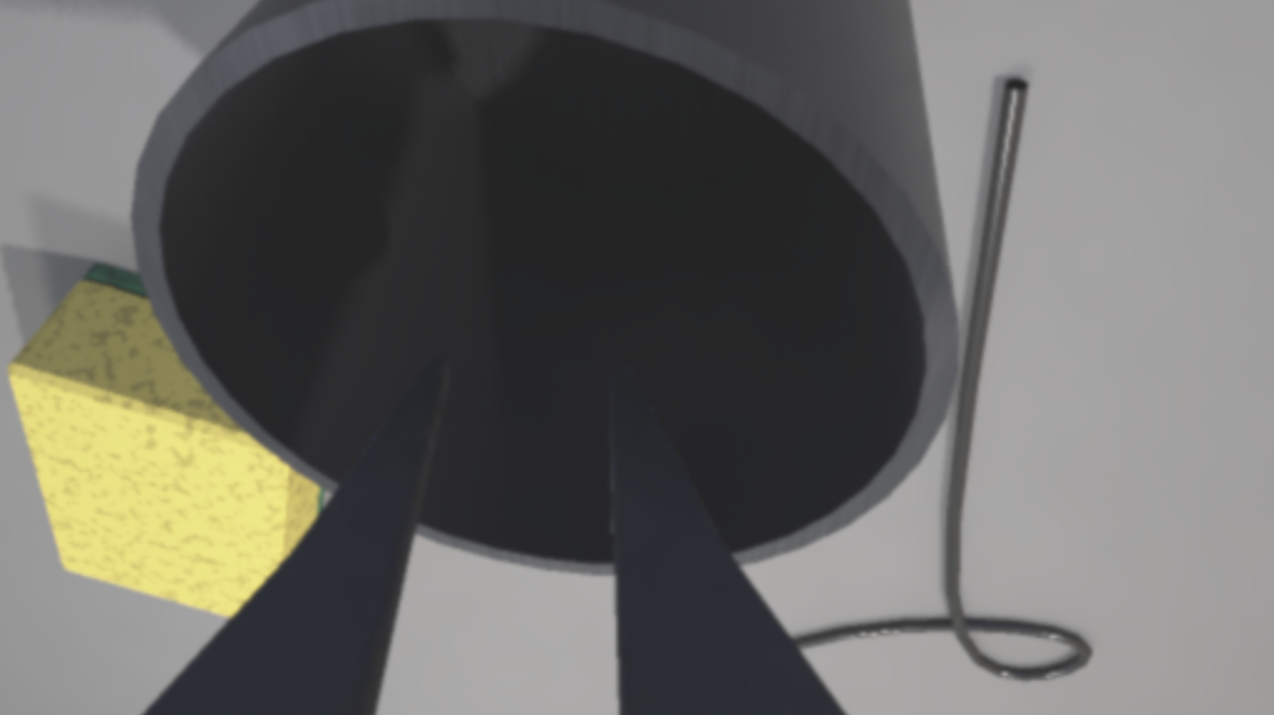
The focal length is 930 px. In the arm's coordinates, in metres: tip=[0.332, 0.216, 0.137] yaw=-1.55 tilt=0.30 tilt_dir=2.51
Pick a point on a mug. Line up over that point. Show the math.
Mug: pixel (579, 155)
Going straight down, the gripper lands at: (608, 103)
Gap right in the picture ~ -0.006 m
Gap up in the picture ~ -0.013 m
Picture right, in the arm's axes = (cos(yaw), sin(yaw)) = (cos(-1.55), sin(-1.55)) = (0.021, -1.000)
Picture up, in the arm's axes = (-sin(yaw), cos(yaw)) = (1.000, 0.021)
Move = gap right * picture right + gap up * picture up = -0.006 * (0.021, -1.000) + (-0.013) * (1.000, 0.021) = (-0.013, 0.006) m
Goal = tip + move = (0.332, 0.216) + (-0.013, 0.006) = (0.319, 0.222) m
Length of the move = sqrt((-0.013)**2 + 0.006**2) = 0.014 m
Lined up already (within 0.02 m)? 0.014 < 0.02, so yes
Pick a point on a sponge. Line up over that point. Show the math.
Sponge: pixel (147, 458)
Going straight down, the gripper lands at: (608, 103)
Gap right in the picture ~ -0.114 m
Gap up in the picture ~ -0.095 m
Picture right, in the arm's axes = (cos(yaw), sin(yaw)) = (cos(-1.55), sin(-1.55)) = (0.021, -1.000)
Picture up, in the arm's axes = (-sin(yaw), cos(yaw)) = (1.000, 0.021)
Move = gap right * picture right + gap up * picture up = -0.114 * (0.021, -1.000) + (-0.095) * (1.000, 0.021) = (-0.097, 0.112) m
Goal = tip + move = (0.332, 0.216) + (-0.097, 0.112) = (0.235, 0.328) m
Length of the move = sqrt((-0.097)**2 + 0.112**2) = 0.148 m
Lined up already (within 0.02 m)? 0.148 >= 0.02, so no
